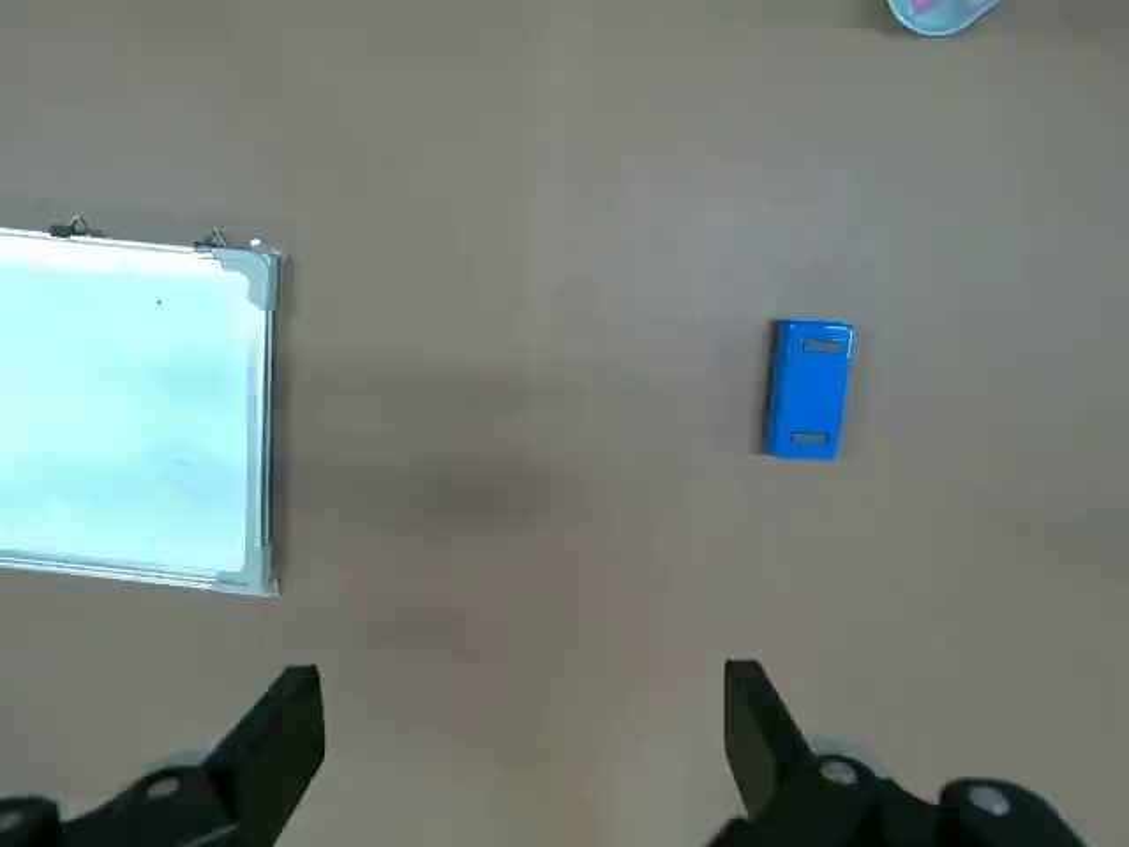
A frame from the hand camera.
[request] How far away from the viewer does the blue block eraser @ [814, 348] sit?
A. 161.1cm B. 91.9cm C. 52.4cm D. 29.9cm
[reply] C
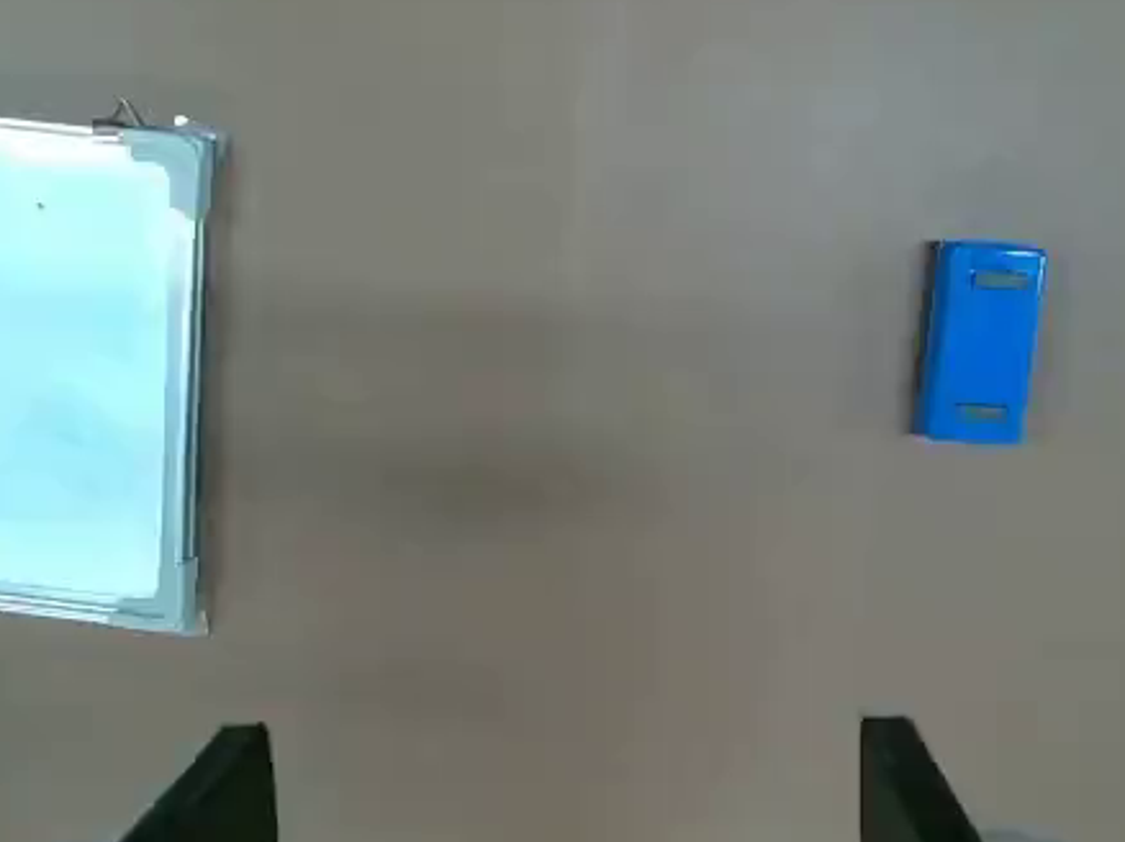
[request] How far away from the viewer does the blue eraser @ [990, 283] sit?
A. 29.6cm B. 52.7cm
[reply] B
